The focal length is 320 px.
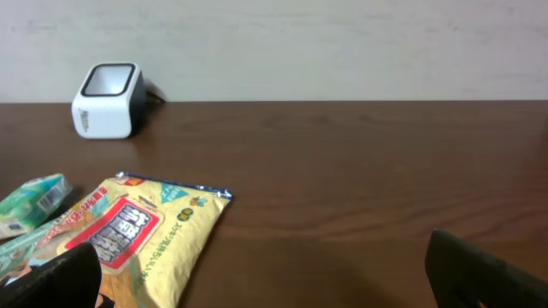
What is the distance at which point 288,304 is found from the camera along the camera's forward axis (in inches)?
10.22

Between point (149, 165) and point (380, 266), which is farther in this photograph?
point (149, 165)

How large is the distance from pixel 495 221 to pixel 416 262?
11.5cm

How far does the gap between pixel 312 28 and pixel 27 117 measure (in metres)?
0.526

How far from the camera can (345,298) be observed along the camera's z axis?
265 millimetres

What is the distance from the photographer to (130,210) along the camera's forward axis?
287 millimetres

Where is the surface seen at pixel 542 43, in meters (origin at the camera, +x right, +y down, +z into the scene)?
(0.464, -0.192, 0.578)

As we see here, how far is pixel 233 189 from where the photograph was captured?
382 mm

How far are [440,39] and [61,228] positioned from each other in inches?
24.20

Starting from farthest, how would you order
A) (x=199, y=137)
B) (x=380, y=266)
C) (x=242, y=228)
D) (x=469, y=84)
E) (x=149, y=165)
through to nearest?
(x=469, y=84) > (x=199, y=137) > (x=149, y=165) > (x=242, y=228) > (x=380, y=266)

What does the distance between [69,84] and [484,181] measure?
0.685m

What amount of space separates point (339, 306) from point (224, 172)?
21.4cm

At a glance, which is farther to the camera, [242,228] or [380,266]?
[242,228]

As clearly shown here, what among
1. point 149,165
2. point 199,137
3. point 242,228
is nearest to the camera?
point 242,228

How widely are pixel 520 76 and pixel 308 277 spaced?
23.17 inches

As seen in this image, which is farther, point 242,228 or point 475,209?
point 475,209

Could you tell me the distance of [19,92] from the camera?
585 mm

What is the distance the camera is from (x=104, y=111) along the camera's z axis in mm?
454

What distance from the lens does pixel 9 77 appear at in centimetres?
56.9

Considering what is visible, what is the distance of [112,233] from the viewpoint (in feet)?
0.856

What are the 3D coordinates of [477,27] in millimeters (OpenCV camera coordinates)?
(344, -216, 559)

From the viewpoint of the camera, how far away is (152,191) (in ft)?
1.032

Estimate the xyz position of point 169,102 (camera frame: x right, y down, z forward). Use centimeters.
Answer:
(-19.9, -9.8, 60.0)
